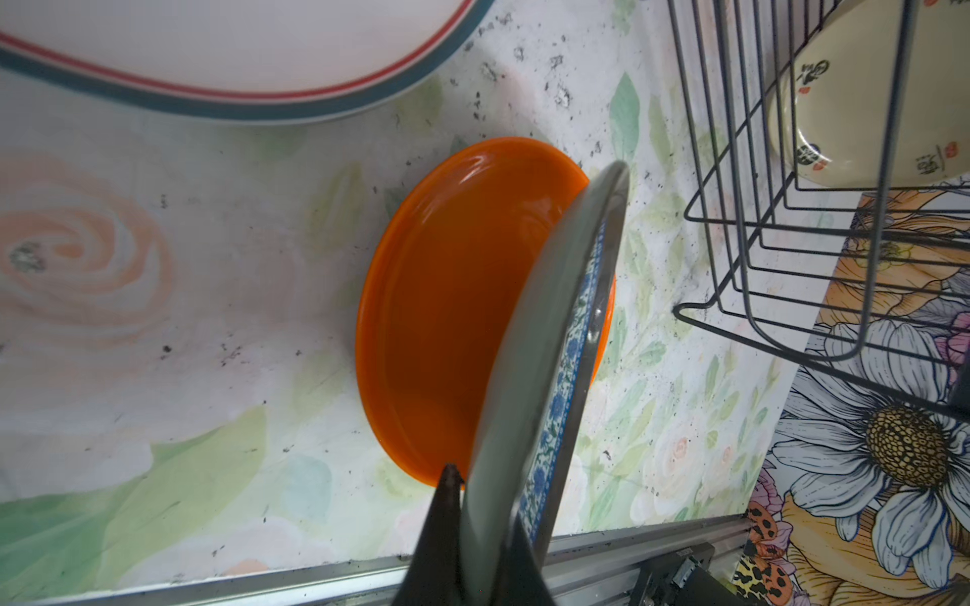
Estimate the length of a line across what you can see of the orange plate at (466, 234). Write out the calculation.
Real span: about 12.4 cm
Edges: (385, 450), (514, 138)
Apparent span = sqrt((514 - 385)^2 + (450 - 138)^2) = 338 px
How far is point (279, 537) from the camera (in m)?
0.142
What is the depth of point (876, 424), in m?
0.535
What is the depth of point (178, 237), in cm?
10.6
